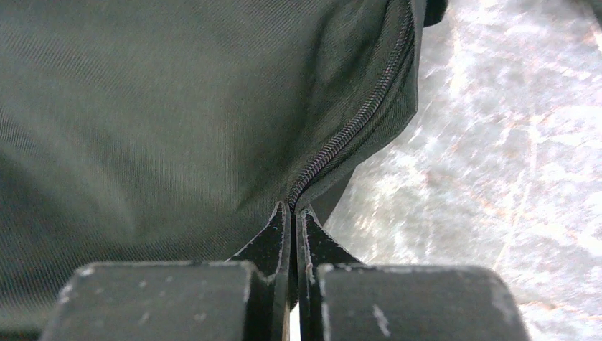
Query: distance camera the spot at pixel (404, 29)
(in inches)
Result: 6.4 in
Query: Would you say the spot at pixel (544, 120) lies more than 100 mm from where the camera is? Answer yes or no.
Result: Yes
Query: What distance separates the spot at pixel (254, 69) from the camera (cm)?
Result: 19.5 cm
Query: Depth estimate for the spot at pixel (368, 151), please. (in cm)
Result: 17.6 cm
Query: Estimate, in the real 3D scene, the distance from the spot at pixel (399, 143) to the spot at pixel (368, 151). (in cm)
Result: 4.0 cm
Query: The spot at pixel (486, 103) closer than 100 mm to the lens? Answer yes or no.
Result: No
